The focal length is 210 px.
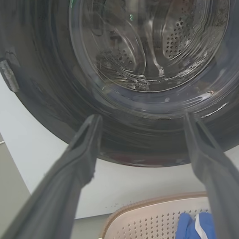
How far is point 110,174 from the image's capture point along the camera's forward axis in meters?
0.475

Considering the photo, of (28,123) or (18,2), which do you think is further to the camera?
(28,123)

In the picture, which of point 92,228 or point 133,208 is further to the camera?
point 92,228

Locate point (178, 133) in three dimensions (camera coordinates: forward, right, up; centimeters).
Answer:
(38.1, 10.9, -2.7)

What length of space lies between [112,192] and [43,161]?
0.177 metres

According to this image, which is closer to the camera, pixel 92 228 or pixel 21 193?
pixel 92 228

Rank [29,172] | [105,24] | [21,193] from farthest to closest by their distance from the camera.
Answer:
[21,193], [29,172], [105,24]

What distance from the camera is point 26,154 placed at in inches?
16.98

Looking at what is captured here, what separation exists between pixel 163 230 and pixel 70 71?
1.325 feet

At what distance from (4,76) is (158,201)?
36.6cm

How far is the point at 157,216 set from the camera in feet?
1.530

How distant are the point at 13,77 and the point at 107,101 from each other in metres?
0.145

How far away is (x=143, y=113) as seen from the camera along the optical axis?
394 millimetres

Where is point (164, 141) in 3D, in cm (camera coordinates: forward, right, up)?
(38.5, 8.4, -4.1)

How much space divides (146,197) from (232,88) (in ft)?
1.128

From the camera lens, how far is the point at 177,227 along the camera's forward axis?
461 millimetres

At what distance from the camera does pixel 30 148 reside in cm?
42.1

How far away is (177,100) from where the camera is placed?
400 mm

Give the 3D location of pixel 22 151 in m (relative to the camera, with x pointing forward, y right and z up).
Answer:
(0.426, -0.182, -0.060)

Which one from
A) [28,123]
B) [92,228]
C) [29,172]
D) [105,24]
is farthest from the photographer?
[92,228]

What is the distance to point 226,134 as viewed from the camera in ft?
1.192

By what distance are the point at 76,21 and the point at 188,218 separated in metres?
0.445

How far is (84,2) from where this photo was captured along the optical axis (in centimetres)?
29.4
